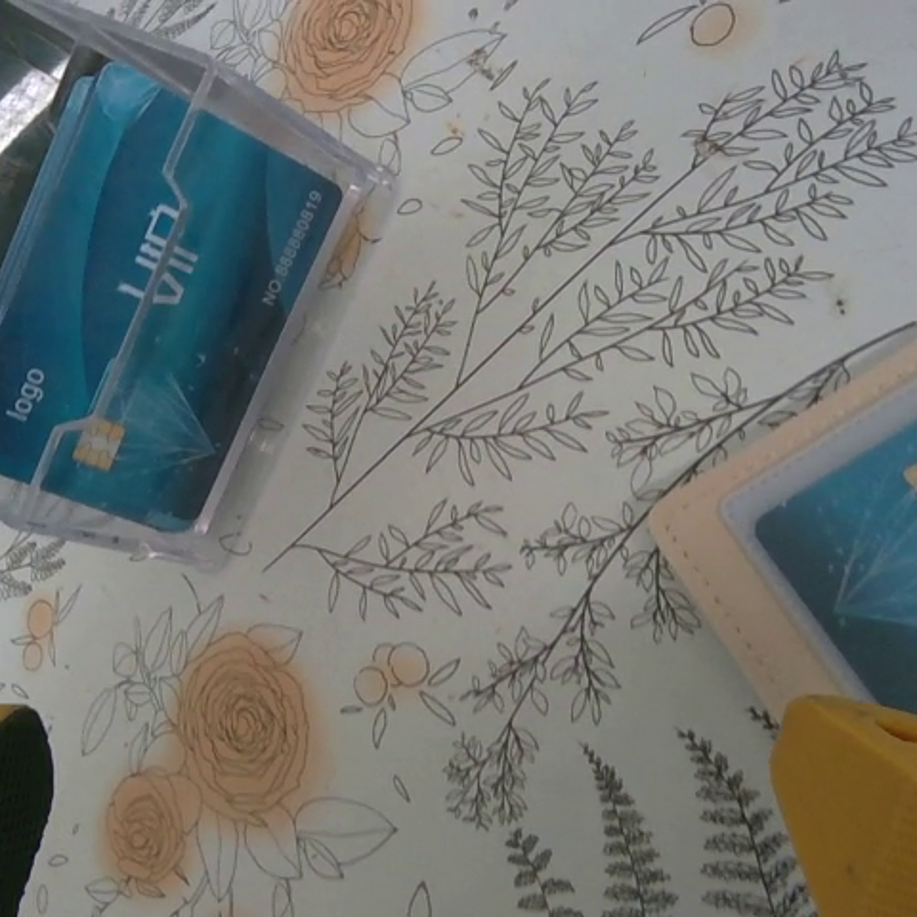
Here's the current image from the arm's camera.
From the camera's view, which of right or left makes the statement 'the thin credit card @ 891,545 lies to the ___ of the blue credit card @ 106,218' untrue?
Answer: Left.
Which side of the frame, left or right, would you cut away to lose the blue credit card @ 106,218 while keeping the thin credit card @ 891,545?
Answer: Left.
